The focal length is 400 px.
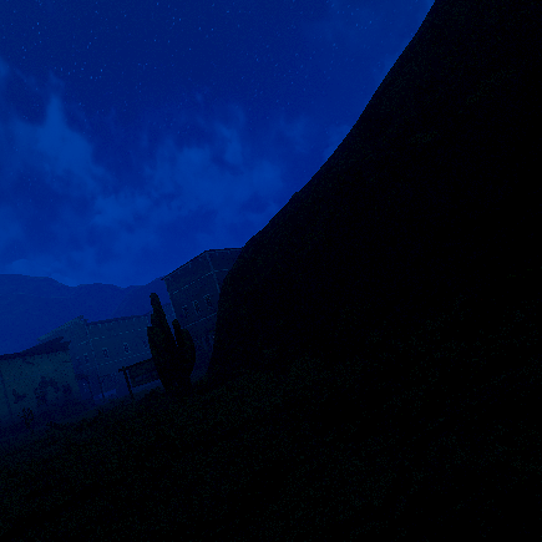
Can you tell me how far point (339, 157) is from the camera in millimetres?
15708

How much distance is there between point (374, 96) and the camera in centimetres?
1532

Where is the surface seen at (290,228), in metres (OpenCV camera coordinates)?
(0.73, -1.61, 15.55)

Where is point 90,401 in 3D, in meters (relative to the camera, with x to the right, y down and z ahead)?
(-21.46, 15.53, 44.84)

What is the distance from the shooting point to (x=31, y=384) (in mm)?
37530

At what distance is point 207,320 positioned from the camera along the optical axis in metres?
40.7

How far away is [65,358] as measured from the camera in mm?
43549

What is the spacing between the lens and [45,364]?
40.3m

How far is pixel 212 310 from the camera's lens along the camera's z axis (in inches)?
1579

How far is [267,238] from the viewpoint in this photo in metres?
16.7

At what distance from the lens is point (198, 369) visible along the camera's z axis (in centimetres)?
4081
